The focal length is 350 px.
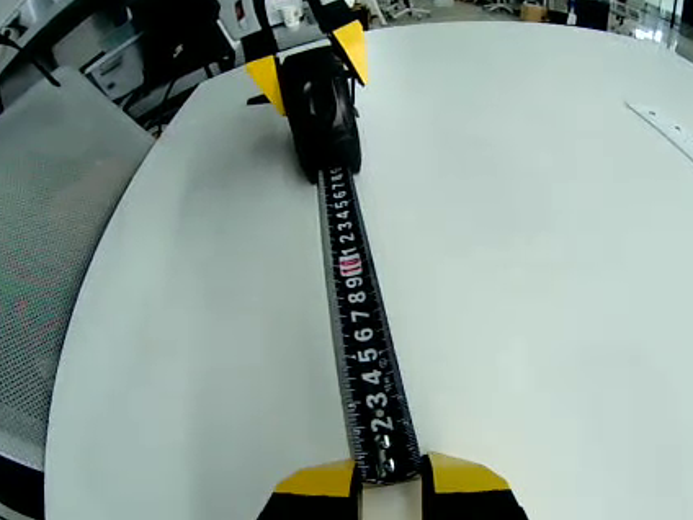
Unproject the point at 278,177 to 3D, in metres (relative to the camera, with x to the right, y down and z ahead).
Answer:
(-0.053, -0.065, 0.262)

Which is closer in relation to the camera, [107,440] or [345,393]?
[345,393]

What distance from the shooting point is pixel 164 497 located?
0.123m

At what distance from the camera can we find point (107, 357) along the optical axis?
18.7 centimetres

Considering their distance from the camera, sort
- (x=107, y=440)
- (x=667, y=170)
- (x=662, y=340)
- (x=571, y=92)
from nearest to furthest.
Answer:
(x=662, y=340) → (x=107, y=440) → (x=667, y=170) → (x=571, y=92)

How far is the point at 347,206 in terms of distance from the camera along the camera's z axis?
0.200 m

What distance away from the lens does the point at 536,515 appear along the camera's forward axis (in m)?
0.089

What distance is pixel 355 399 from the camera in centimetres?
12.0

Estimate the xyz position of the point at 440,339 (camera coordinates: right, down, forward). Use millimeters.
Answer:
(42, 35, 148)

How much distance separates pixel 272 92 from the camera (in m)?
0.222

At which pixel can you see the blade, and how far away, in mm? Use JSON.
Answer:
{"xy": [365, 334], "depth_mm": 142}

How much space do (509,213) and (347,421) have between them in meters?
0.148

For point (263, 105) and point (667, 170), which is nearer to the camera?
point (667, 170)

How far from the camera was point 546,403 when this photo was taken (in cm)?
11.7

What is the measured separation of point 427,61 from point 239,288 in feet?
1.217

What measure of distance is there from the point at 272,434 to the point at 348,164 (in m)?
0.169

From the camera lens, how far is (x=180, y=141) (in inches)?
15.12

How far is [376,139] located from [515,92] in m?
0.167
